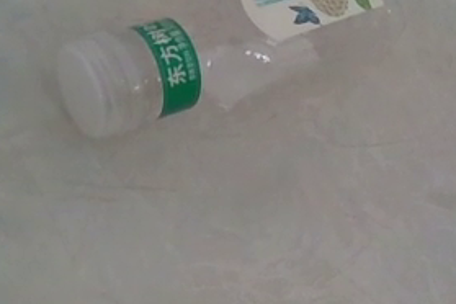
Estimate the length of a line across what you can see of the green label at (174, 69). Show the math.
True size ≈ 3.8 cm
Edge pixels: (158, 20), (187, 109)
Apparent size = √((187 − 158)² + (109 − 20)²) = 94 px
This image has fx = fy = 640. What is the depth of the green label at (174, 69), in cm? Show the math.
Depth = focal length × true size ÷ apparent size = 640 × 3.8 ÷ 94 = 25.9 cm
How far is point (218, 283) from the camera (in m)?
0.283
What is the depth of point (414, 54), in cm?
39.4
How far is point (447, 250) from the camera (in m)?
0.346
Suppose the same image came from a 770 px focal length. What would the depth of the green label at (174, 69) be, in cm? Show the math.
Depth = focal length × true size ÷ apparent size = 770 × 3.8 ÷ 94 = 31.1 cm
